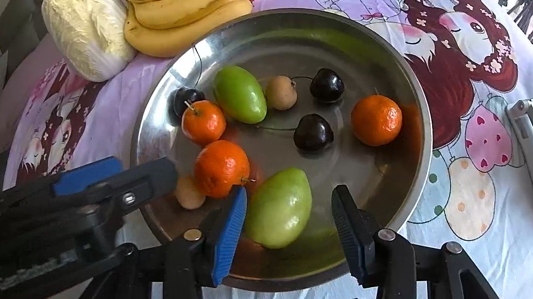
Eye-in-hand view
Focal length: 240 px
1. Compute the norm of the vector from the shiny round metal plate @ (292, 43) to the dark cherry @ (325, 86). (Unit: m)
They're about 0.071 m apart.
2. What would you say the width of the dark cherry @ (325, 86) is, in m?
About 0.027 m across.
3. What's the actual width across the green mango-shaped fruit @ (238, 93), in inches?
Roughly 1.4 in.
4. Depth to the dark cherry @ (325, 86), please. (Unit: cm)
18.0 cm, roughly.
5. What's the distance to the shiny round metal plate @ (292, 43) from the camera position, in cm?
Roughly 22.2 cm from the viewpoint.
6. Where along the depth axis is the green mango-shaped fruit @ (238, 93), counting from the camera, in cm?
Approximately 17.5 cm.
